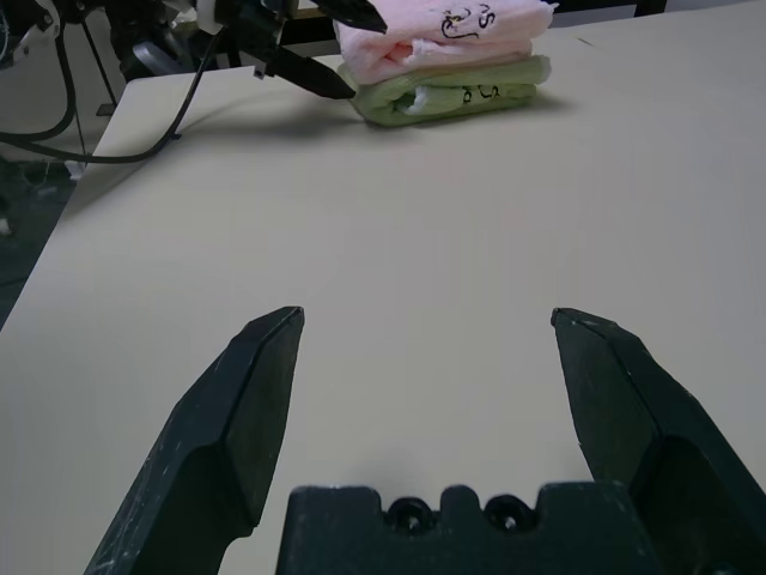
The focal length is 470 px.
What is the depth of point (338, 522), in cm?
6.0
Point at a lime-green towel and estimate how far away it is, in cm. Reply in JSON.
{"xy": [424, 95], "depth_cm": 41.8}
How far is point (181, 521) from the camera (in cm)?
7.0
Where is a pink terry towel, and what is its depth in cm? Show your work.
Location: (432, 32)
Endpoints: (339, 41), (530, 41)
Apparent size = 530 - 339 = 191 px
True size: about 17.0 cm
Depth = focal length * true size / apparent size = 470 * 17.0 / 191 = 41.8 cm
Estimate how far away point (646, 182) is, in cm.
33.8
